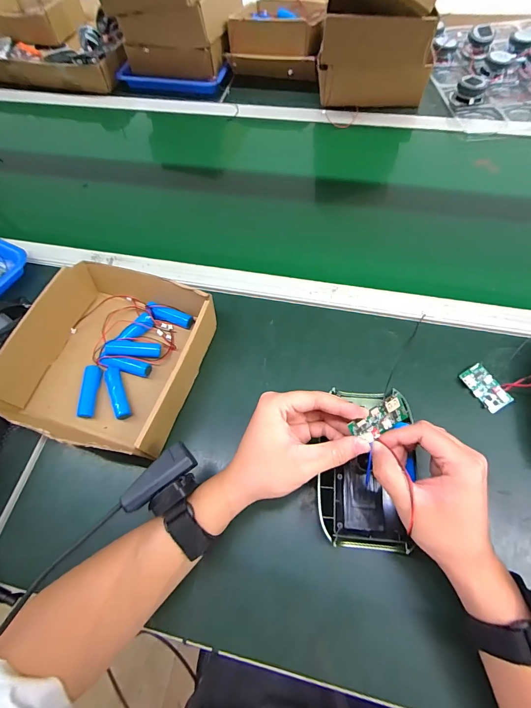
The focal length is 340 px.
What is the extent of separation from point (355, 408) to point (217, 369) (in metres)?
0.205

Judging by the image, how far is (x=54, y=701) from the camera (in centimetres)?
25.6

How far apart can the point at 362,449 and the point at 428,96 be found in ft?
2.539

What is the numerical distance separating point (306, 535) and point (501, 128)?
0.773 meters

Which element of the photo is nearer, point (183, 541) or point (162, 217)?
point (183, 541)

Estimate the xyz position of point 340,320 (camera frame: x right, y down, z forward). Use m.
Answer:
(0.103, -0.045, 0.463)

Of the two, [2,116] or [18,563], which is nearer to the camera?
[18,563]

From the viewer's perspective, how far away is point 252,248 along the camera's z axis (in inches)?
43.62

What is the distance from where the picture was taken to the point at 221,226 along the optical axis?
1025 millimetres

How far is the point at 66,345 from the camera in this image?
1.539ft

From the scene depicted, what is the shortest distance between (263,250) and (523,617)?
3.447 ft

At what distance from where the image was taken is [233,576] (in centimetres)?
33.3

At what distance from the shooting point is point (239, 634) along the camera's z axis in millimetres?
319

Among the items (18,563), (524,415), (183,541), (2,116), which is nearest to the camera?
(183,541)

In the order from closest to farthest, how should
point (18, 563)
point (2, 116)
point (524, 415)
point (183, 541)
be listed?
point (183, 541) → point (18, 563) → point (524, 415) → point (2, 116)

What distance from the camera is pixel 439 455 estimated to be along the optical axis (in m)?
0.279

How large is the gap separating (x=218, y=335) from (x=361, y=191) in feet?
2.685

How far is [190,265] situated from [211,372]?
0.652 ft

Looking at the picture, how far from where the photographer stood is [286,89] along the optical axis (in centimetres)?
77.5

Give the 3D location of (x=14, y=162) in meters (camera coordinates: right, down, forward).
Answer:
(-0.552, -0.423, 0.744)

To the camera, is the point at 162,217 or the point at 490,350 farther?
the point at 162,217

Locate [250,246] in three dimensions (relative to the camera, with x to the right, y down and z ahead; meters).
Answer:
(-0.047, -0.352, 1.101)

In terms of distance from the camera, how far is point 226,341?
46.1 cm
